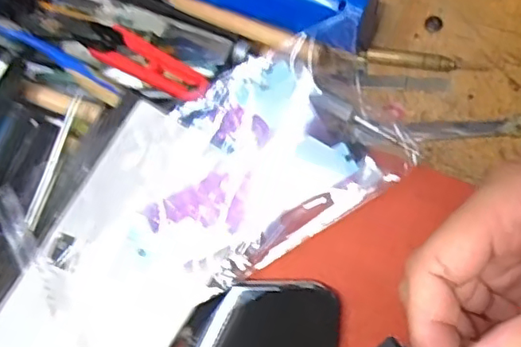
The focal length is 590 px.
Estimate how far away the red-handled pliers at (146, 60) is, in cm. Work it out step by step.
Edge pixels: (90, 48), (193, 99)
True size parallel to the image plane ≈ 6.6 cm
Size in the image = √((193 − 90)² + (99 − 48)²) = 115 px
Depth = focal length × true size ÷ size in the image = 590 × 6.6 ÷ 115 = 33.9 cm
